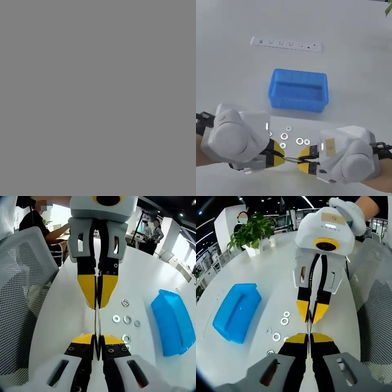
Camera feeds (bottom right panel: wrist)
The camera is separated from pixel (358, 271) by 22.8 centimetres.
The tweezers at (308, 327) are at a depth of 17.1 centimetres.
Between pixel (280, 222) and pixel (374, 257), the lens is nearest to pixel (374, 257).
As far as I can tell, pixel (308, 299) is 14.1 centimetres from the camera.
